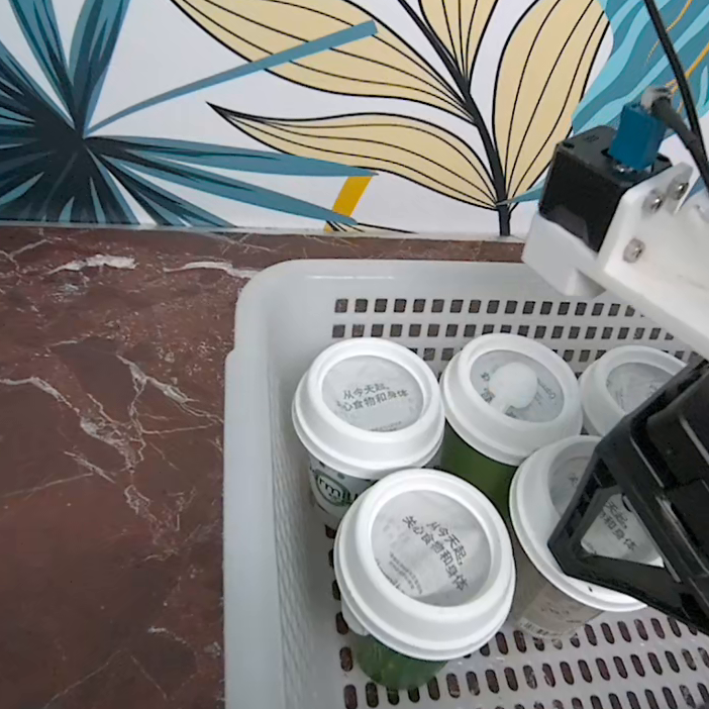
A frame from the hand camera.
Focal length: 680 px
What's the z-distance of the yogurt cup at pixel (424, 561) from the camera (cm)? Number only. 27.0
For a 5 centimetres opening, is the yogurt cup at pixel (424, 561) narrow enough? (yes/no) No.
